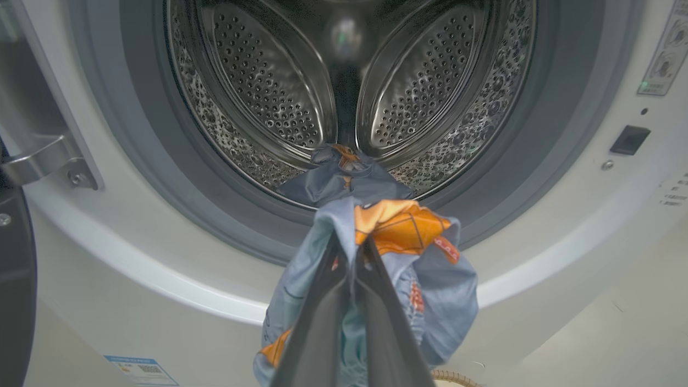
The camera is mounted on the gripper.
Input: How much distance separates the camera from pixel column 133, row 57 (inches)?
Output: 5.7 inches
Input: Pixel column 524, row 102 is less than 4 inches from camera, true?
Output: No
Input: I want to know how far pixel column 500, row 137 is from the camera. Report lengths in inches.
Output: 9.7 inches
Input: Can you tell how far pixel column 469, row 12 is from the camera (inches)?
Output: 15.3 inches
